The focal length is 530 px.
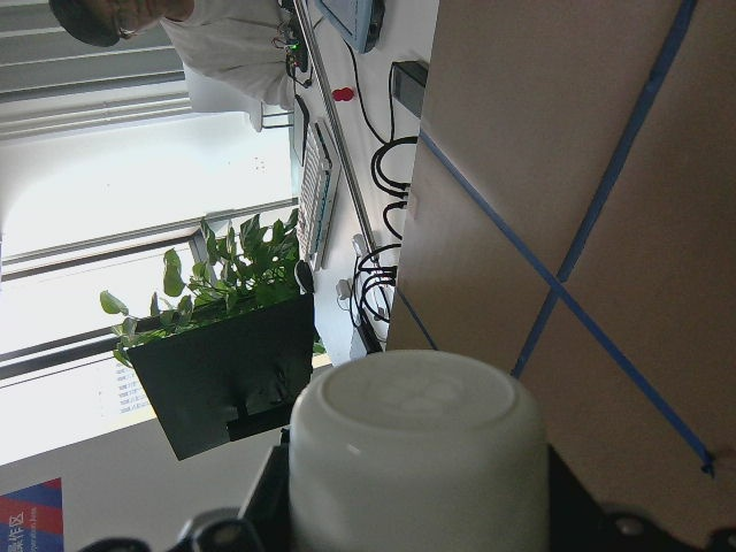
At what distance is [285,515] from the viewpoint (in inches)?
4.95

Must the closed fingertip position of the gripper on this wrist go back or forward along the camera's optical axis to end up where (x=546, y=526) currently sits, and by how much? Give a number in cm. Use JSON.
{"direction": "back", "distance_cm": 4.1}

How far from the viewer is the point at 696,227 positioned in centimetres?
29.9

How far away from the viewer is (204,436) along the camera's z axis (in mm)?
1140

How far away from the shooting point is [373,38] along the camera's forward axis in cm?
75.9

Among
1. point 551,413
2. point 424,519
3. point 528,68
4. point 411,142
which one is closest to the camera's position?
point 424,519

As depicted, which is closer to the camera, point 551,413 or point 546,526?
point 546,526

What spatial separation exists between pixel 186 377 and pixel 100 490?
173.3 centimetres

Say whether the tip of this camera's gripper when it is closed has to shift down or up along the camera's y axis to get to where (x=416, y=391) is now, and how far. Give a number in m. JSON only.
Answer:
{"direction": "up", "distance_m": 0.031}

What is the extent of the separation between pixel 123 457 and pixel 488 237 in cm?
240.9

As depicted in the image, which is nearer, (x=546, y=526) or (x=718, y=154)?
(x=546, y=526)

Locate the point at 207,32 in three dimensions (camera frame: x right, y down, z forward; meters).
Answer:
(-0.415, -0.620, 1.361)

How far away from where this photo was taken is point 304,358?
1070mm

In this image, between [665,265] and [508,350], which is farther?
[508,350]

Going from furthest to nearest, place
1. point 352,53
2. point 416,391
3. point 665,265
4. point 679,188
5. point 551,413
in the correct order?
point 352,53
point 551,413
point 665,265
point 679,188
point 416,391

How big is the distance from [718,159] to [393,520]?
272 mm

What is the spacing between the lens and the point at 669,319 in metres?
0.331

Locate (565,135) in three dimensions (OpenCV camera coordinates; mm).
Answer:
(136, -99, 375)

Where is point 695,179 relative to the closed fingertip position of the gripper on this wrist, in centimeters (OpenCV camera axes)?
(16.6, -11.0, 13.2)

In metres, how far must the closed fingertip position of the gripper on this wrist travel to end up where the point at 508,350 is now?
0.371

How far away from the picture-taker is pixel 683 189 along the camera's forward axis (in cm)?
30.0

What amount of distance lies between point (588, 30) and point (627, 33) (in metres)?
0.031

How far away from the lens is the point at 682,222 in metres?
0.306

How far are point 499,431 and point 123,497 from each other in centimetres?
257.7

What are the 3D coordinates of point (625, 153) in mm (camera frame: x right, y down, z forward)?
(158, -76, 331)

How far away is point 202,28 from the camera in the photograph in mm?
1353

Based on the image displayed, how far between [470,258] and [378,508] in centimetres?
44.9
